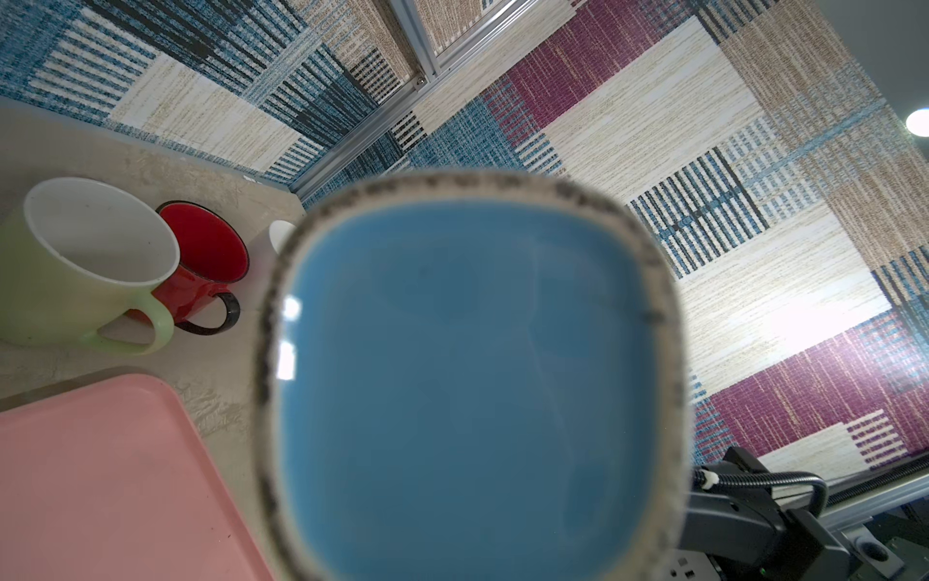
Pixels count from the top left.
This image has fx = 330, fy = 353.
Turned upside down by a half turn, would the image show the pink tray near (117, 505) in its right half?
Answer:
yes
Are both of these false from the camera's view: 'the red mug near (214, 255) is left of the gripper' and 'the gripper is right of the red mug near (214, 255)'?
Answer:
no
